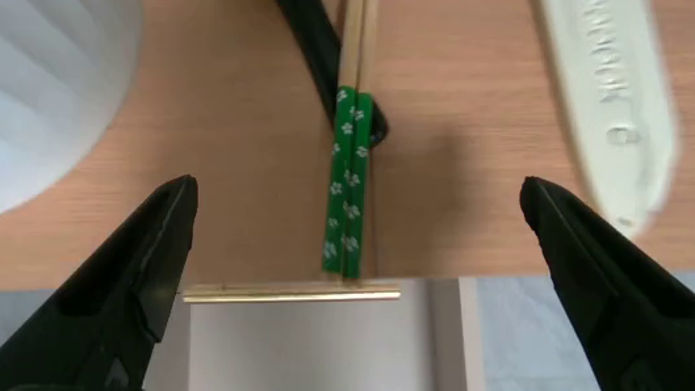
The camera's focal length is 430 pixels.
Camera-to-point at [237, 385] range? 21.6 inches.
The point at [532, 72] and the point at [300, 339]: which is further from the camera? The point at [300, 339].
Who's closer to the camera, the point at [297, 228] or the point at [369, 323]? The point at [297, 228].
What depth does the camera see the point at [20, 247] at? 7.6 inches.
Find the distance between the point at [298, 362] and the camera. 22.3 inches.
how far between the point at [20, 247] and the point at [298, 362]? 17.0 inches.
